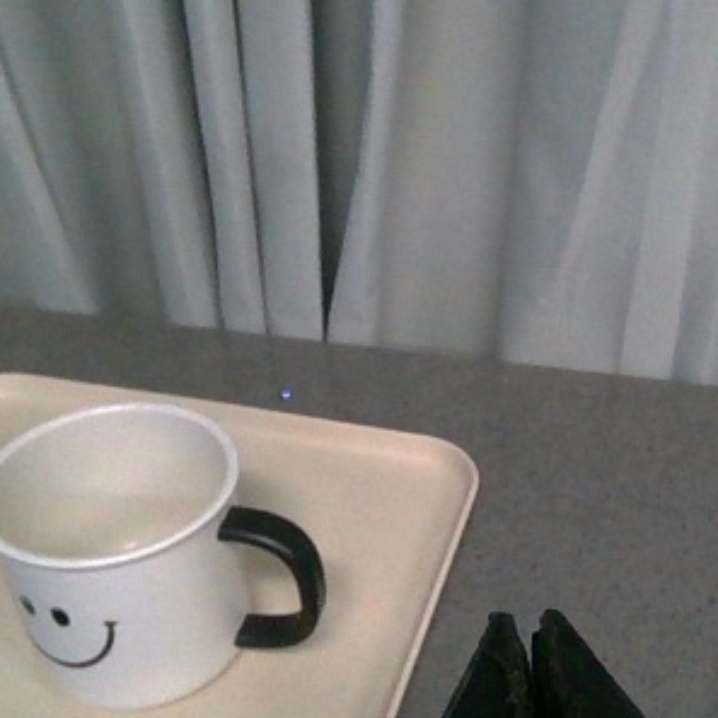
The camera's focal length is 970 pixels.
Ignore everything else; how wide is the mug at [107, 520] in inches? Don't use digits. three inches
